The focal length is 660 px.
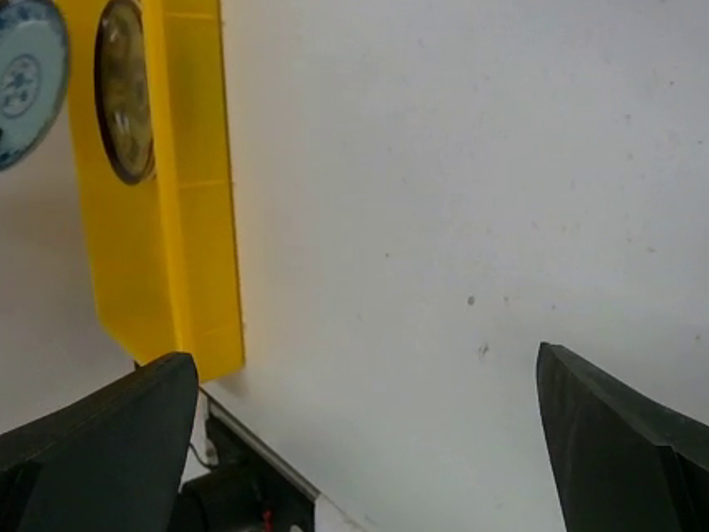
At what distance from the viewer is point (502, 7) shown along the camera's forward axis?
11.38 inches

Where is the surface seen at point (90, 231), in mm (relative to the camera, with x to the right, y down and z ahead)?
(-273, -36, 691)

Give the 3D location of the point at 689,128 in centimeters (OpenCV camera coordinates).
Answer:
(12.1, -5.0, 23.0)

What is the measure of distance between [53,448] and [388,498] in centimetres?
37.5

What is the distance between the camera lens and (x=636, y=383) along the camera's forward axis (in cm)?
26.6

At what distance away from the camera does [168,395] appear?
0.13m

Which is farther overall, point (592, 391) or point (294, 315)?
point (294, 315)

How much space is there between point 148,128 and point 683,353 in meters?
0.45

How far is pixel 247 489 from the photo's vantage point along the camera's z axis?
58.1cm

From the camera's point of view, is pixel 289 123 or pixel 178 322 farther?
pixel 178 322

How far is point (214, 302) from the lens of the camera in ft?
1.80

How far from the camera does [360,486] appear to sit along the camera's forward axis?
0.46 metres

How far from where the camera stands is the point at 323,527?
0.52 metres

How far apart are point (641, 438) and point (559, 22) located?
0.734ft

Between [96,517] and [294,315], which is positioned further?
[294,315]

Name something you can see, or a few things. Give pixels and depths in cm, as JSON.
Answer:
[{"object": "held plate", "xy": [9, 78], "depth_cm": 52.9}, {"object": "bin", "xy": [179, 232], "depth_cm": 51.2}]

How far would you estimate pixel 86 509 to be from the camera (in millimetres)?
97

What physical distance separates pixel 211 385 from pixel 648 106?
0.52 m
